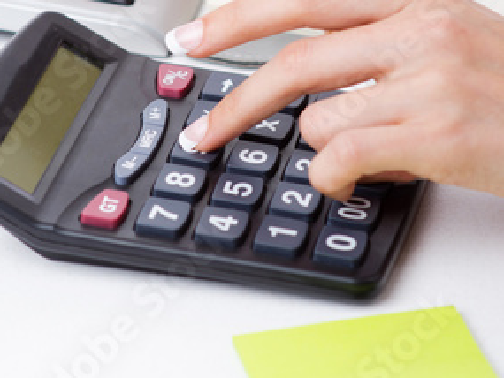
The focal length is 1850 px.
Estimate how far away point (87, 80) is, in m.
0.57
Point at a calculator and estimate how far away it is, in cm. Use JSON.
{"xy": [144, 186], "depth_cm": 53.6}
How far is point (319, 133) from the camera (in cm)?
53.6
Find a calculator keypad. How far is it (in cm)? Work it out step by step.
Position in the image: (237, 188)
Edge pixels: (135, 142), (379, 248)
Size in the image = √((379 − 135)² + (248 − 142)²) = 266 px
Actual size ≈ 7.6 cm
Distance from the camera = focal length × actual size ÷ size in the image = 1850 × 7.6 ÷ 266 = 52.9 cm
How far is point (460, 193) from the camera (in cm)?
54.8
